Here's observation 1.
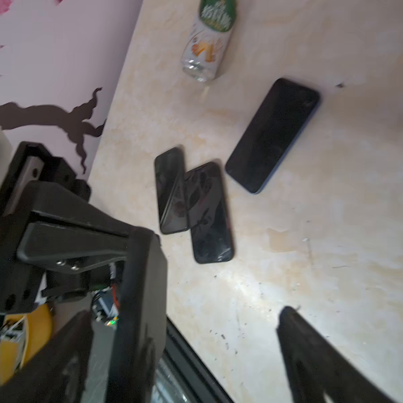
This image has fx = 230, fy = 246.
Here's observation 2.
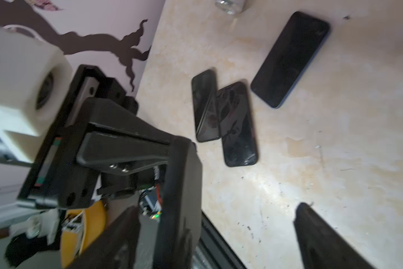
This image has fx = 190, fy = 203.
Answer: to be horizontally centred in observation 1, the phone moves left.
